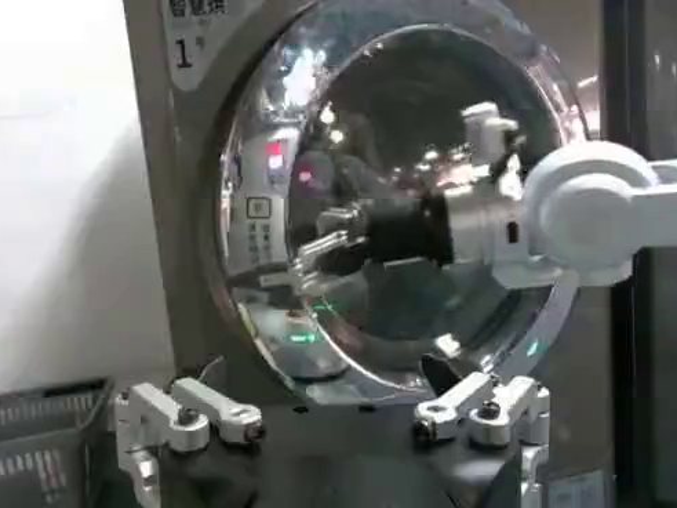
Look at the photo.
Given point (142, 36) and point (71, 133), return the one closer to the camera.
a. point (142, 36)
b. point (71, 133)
a

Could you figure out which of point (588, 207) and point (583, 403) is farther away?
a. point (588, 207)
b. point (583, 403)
b

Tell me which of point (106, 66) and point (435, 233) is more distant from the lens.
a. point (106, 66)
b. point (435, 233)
a

